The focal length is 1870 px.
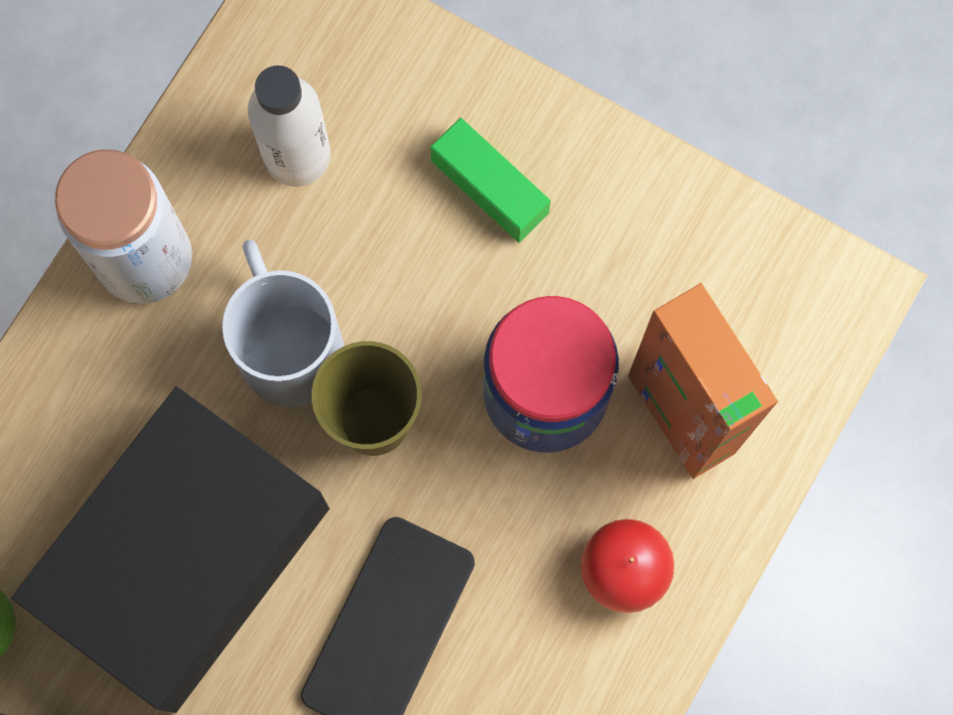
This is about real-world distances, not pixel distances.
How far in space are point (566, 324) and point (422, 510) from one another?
7.31 inches

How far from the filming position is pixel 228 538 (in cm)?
122.1

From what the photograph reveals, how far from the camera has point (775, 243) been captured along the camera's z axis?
135.2cm

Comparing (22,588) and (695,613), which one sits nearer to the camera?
(22,588)

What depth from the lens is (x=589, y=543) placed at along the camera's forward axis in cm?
126.6

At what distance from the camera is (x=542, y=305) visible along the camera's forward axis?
48.06 inches

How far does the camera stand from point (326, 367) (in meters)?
1.241

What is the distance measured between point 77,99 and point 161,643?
1274 mm

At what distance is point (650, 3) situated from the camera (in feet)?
7.764

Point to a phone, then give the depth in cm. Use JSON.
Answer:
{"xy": [389, 623], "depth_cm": 128.5}

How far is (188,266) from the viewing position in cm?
133.4

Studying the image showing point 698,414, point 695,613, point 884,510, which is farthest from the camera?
point 884,510

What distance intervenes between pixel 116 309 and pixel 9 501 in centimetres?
15.5

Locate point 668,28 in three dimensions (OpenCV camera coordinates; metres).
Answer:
(0.242, -0.415, 2.359)

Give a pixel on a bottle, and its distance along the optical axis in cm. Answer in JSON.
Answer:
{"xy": [289, 127], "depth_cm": 125.5}

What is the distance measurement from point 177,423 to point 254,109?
0.217 meters

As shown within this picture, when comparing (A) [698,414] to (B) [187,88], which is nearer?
(A) [698,414]

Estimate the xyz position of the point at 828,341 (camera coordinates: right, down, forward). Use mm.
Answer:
(251, -12, 1337)

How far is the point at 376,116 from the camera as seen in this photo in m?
1.373
